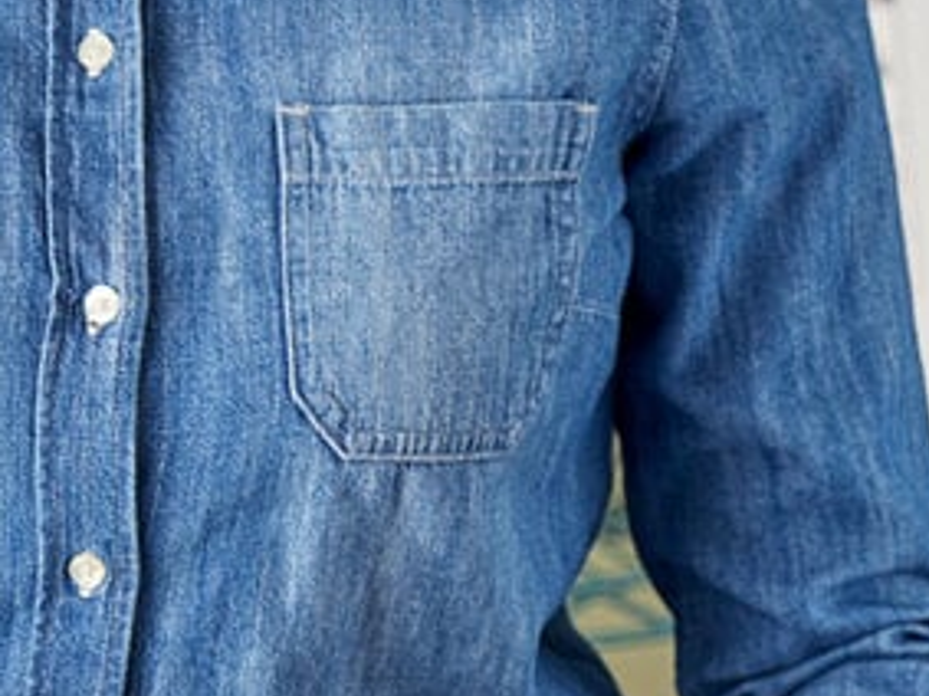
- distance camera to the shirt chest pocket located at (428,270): 1.93 m.
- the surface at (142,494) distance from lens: 1.91 m.
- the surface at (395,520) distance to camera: 1.94 m.
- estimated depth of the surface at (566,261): 1.96 m.
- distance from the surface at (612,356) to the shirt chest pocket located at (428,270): 0.10 m.
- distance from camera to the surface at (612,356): 2.01 m.
